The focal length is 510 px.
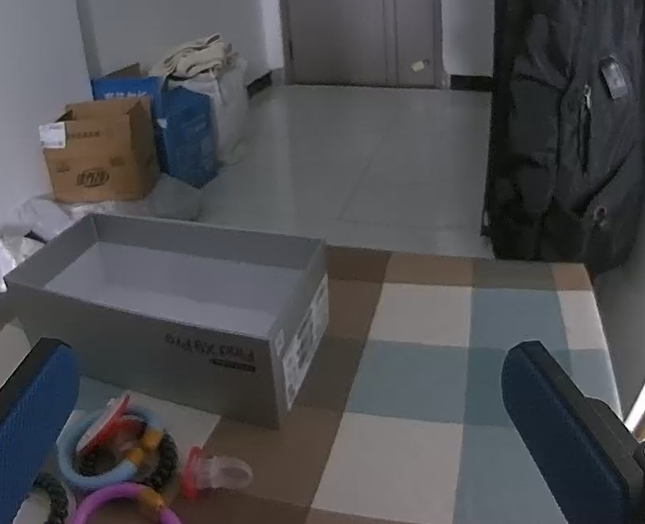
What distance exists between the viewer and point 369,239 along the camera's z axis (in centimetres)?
123.9

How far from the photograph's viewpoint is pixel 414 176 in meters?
1.531

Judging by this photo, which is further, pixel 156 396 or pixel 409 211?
pixel 409 211

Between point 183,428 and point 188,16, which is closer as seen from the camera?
point 183,428

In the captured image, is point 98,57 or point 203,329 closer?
point 203,329

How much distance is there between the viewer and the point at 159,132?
4.308 ft

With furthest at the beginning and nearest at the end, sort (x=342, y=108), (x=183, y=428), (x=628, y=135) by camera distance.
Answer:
(x=342, y=108)
(x=628, y=135)
(x=183, y=428)

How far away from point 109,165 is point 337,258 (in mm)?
931

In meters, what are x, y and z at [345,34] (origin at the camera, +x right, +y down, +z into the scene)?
(0.127, -1.145, 2.388)

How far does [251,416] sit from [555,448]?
0.195 m

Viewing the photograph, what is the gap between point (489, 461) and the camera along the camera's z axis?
225mm

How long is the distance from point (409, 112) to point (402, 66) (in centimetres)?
47.0

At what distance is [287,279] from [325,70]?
242.3 centimetres

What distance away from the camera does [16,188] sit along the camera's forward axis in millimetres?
1107

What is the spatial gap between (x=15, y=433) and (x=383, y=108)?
2.250 metres

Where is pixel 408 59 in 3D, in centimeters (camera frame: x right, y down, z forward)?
(44.4, -100.2, 237.0)

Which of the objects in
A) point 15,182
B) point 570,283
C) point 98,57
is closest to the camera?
point 570,283

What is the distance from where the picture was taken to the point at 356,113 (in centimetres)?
212.4

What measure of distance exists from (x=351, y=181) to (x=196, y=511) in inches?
54.19

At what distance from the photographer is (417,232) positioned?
125.2 centimetres

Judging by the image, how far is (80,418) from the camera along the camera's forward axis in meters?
0.246

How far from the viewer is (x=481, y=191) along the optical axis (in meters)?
1.416

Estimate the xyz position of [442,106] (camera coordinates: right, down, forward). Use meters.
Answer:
(0.546, -0.685, 2.154)
